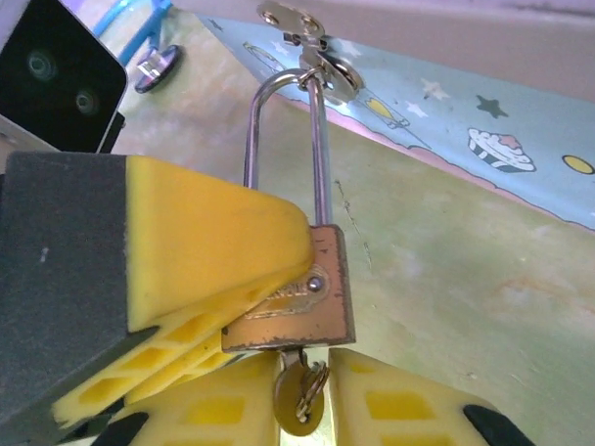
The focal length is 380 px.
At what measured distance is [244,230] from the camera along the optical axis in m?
0.08

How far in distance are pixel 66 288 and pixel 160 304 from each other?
0.063 feet

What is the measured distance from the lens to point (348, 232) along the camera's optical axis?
0.15 metres

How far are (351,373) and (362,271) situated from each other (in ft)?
0.21

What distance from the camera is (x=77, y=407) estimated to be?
0.07 metres

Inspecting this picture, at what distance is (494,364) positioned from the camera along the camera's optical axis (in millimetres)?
105

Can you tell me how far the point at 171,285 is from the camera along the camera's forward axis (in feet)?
0.22

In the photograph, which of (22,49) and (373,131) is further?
(373,131)

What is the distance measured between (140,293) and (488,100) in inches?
3.04

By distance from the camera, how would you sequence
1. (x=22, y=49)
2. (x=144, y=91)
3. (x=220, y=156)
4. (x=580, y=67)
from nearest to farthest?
(x=580, y=67)
(x=22, y=49)
(x=220, y=156)
(x=144, y=91)

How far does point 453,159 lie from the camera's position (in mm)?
119

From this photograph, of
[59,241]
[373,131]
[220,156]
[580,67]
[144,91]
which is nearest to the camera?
[580,67]

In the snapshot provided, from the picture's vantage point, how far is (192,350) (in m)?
0.09

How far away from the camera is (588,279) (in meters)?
0.10

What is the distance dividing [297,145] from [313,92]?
68mm

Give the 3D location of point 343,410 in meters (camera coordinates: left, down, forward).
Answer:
(-0.008, 0.032, 0.065)

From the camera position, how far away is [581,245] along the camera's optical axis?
102 millimetres

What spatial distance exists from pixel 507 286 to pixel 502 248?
11 mm

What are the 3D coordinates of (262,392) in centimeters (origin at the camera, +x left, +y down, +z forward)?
(0.6, 3.1, 7.0)

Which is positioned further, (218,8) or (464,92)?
(218,8)

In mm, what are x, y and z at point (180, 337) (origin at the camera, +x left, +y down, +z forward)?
(24, 23, 77)

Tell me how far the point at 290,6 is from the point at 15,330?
8.7 centimetres

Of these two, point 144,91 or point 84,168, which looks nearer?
point 84,168
